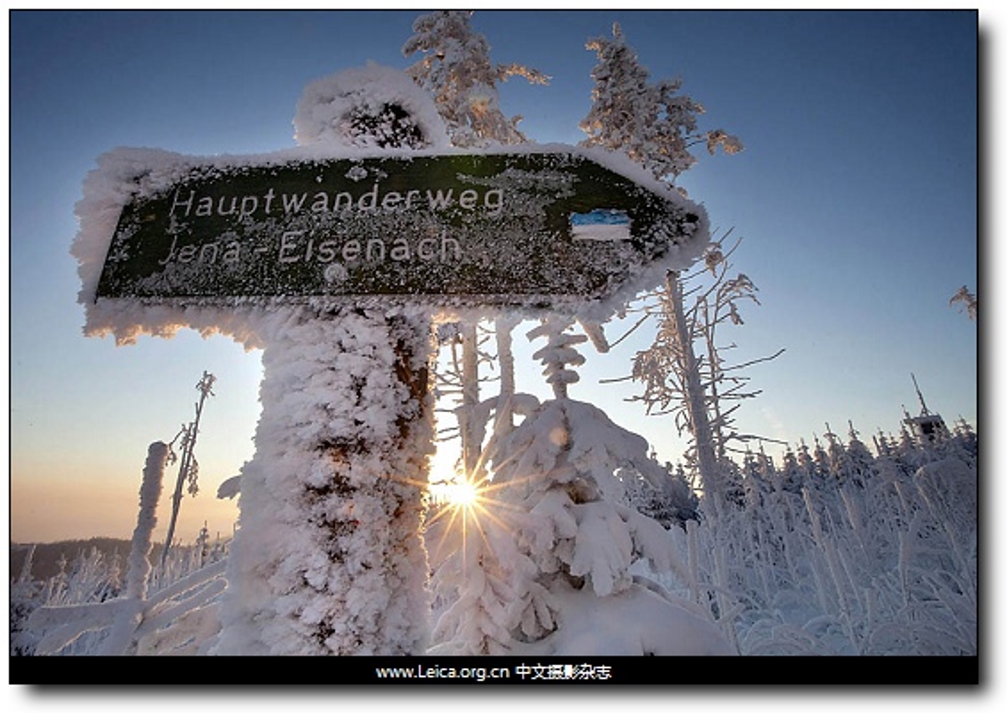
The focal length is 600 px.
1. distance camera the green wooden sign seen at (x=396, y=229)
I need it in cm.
75.9 cm.
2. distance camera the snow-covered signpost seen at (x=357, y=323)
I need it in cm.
70.1 cm.
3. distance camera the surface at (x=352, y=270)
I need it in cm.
73.2 cm.
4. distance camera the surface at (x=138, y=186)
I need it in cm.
80.2 cm.
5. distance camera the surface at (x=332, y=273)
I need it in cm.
72.9 cm.
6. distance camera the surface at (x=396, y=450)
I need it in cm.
67.4 cm.
